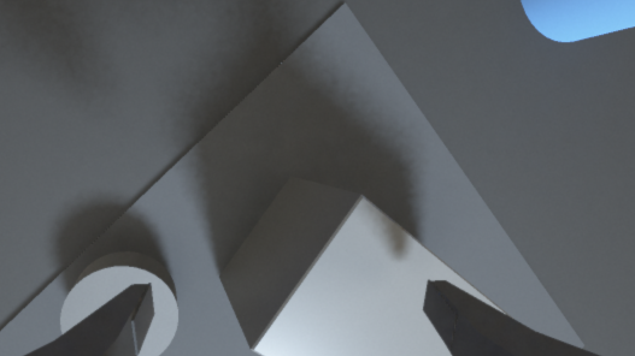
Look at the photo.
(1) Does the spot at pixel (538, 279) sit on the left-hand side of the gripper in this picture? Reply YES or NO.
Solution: NO
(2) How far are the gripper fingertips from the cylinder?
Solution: 3.1 inches
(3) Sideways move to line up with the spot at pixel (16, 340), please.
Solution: left 4.5 inches
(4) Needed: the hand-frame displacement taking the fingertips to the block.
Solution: right 0.8 inches, then down 0.3 inches, then forward 0.3 inches
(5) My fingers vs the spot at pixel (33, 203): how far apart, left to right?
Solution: left 4.0 inches
